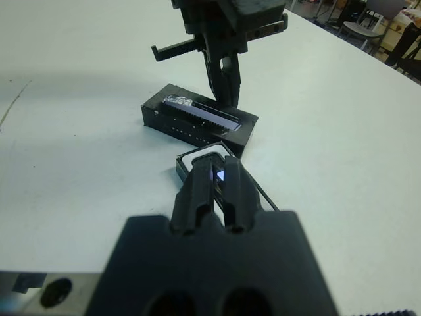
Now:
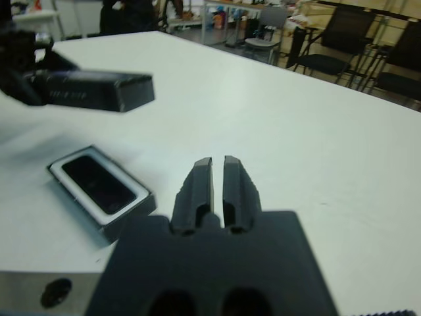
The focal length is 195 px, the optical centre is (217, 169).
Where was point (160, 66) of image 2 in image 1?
[272, 42]
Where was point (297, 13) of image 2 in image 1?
[413, 6]
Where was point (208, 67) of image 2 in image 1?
[326, 56]
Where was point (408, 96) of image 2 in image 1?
out of view
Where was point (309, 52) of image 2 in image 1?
[415, 57]
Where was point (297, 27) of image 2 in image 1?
[412, 24]
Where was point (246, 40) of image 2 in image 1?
[344, 23]
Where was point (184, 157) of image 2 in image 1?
[310, 178]
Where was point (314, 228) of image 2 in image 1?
out of view
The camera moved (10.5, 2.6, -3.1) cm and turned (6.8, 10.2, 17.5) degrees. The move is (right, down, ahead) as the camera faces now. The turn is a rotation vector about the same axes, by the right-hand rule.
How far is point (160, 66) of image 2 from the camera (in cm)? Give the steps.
In image 1: (272, 42)
Lens distortion: small
Corrected for the turn = (272, 42) rotated by (-6.8, -10.2, -17.5) degrees = (200, 70)
Disparity in x = 200 − 160 = 40 px
Pixels from centre = 200 − 217 = -17 px
Depth = (focal length × move right − pixels from centre × move ahead) ÷ disparity = (195 × 10.5 − (-17) × (-3.1)) ÷ 40 = (2047.5 − 52.7) ÷ 40 = 1994.8 ÷ 40 = 49.9 cm
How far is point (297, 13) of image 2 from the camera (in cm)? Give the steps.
In image 1: (413, 6)
Lens distortion: too large to triangulate
Estimated depth ≈ 231.3 cm
